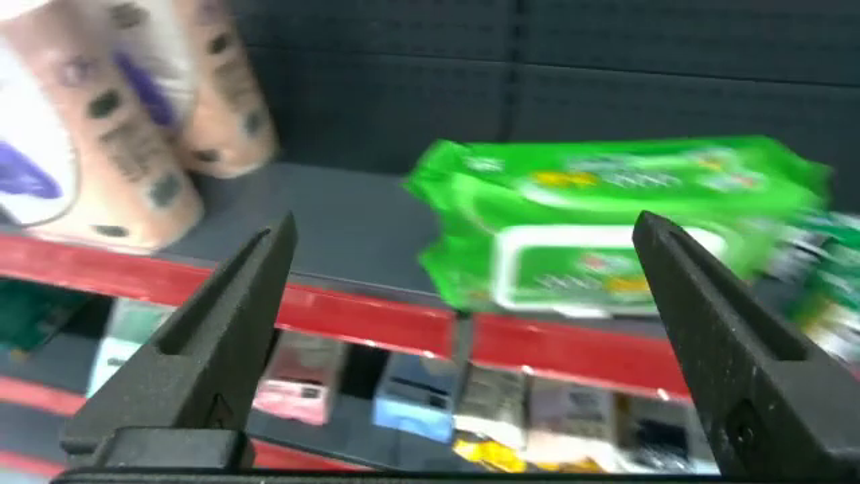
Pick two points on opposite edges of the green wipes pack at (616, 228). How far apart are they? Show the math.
Real size ≈ 11.1 cm
Opposite edges: (615, 143), (617, 312)
Size in pixels = sqrt((617 - 615)^2 + (312 - 143)^2) = 169 px
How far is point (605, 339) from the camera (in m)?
0.306
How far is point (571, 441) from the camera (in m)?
0.617
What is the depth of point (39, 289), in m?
0.737
